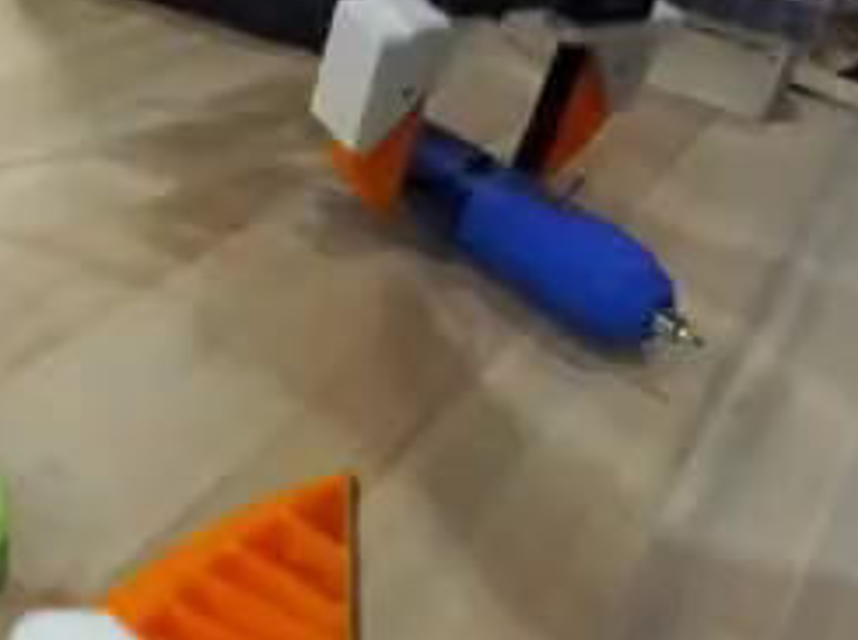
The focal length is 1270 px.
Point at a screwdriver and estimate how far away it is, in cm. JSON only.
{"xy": [583, 271], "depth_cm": 53.7}
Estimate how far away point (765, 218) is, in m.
0.695
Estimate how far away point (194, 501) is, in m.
0.431
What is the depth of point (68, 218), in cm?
56.9
